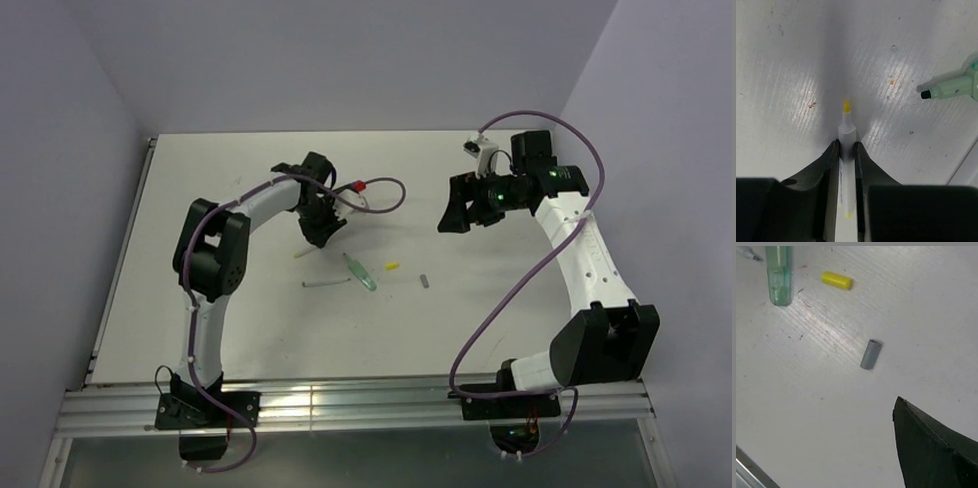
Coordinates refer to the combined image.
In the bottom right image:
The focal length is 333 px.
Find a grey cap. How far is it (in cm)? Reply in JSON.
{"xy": [872, 355], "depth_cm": 34.3}
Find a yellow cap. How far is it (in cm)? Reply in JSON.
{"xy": [836, 280], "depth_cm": 34.8}
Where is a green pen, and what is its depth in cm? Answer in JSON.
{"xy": [779, 261], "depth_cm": 36.7}
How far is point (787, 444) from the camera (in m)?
0.41
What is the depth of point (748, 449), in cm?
44.2
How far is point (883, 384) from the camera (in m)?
0.35
